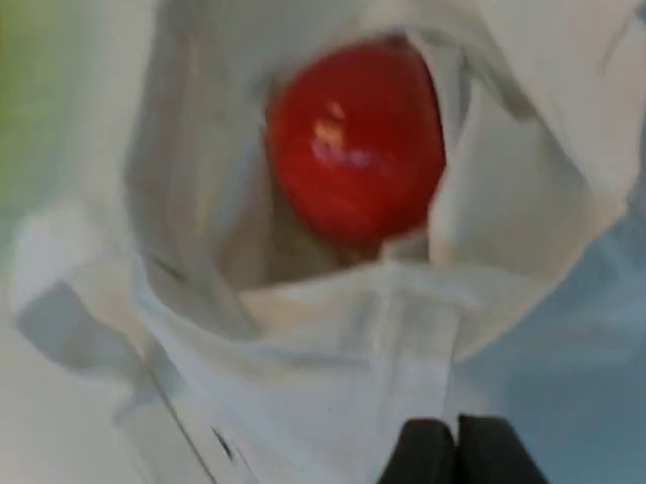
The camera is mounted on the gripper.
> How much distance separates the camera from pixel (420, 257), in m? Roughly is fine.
Close to 0.37 m.
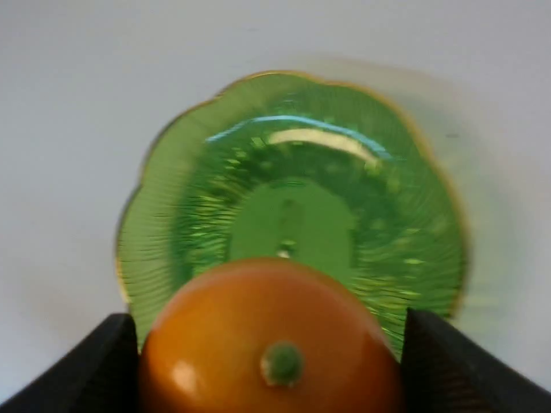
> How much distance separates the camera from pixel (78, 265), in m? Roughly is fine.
Close to 0.47 m.
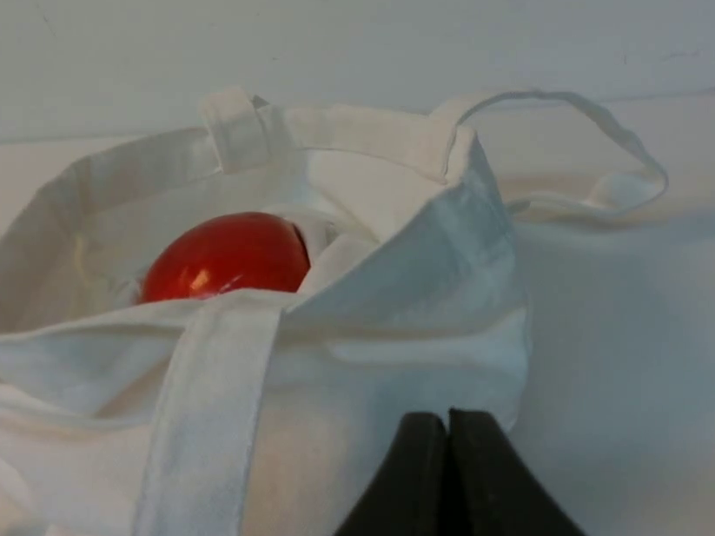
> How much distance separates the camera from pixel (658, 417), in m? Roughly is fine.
Close to 0.32 m.
